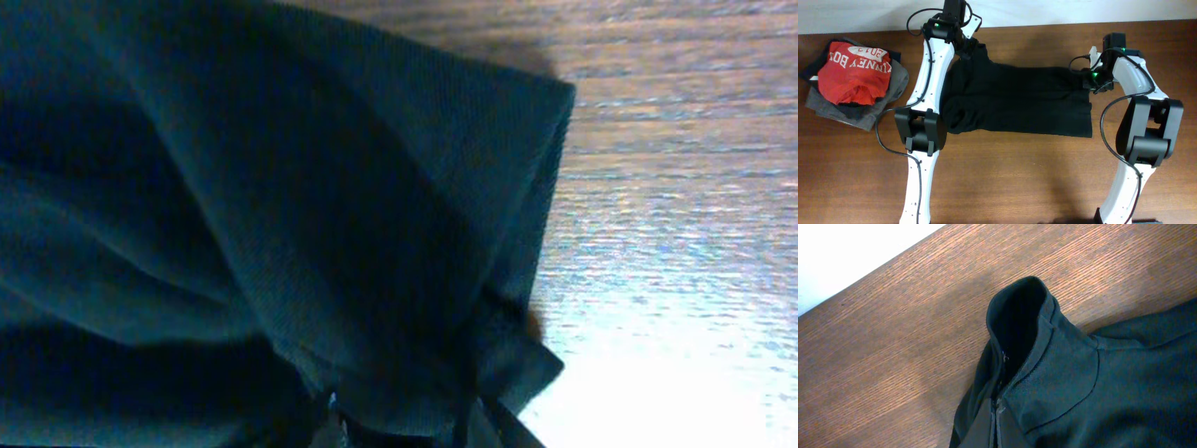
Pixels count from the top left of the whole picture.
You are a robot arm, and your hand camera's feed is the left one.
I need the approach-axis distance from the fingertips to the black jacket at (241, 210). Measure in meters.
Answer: About 0.023m
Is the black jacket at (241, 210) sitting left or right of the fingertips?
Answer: Left
